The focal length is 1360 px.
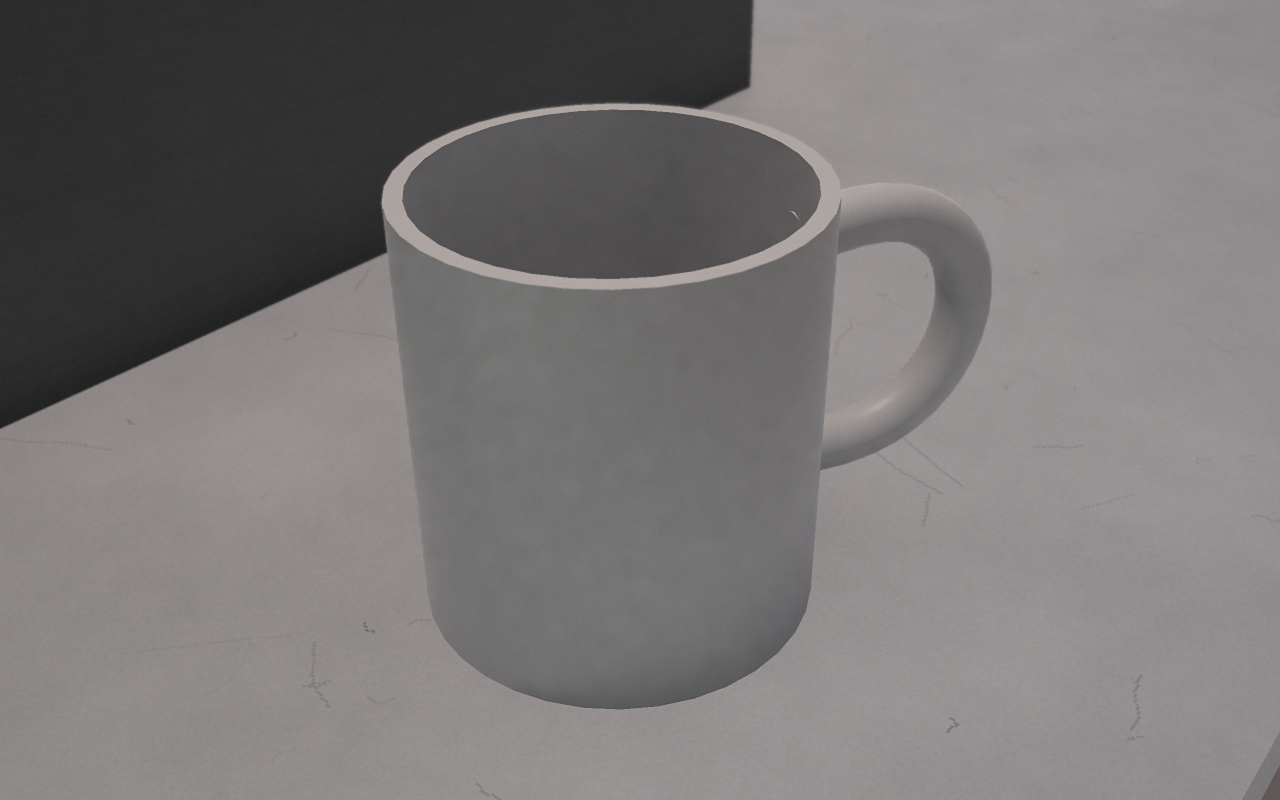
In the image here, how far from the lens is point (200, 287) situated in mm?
313

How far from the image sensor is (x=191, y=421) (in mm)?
288

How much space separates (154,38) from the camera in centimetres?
28.3

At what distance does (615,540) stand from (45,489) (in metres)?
0.133

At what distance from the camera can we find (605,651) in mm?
210

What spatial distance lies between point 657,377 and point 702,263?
6.3cm

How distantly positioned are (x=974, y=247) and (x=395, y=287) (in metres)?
0.099

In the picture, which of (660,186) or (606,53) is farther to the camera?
(606,53)

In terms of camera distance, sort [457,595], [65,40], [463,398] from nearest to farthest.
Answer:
1. [463,398]
2. [457,595]
3. [65,40]

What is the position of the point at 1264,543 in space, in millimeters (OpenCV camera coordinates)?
(115, 27, 251)

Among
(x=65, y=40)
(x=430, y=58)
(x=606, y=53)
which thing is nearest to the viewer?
(x=65, y=40)

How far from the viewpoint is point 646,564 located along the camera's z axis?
0.201m

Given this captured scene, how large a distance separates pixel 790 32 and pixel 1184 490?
11.66 inches

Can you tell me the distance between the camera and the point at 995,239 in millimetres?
360

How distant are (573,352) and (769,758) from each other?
7.2 centimetres

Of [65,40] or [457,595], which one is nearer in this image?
[457,595]

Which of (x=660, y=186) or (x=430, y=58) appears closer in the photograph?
(x=660, y=186)

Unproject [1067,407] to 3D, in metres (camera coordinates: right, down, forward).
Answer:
(0.091, 0.002, 0.290)

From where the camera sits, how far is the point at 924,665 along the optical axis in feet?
0.736

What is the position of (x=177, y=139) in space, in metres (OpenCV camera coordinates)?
(-0.101, -0.057, 0.295)

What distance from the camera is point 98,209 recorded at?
0.286 meters

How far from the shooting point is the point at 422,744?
0.210m

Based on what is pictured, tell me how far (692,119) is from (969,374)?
0.106 meters
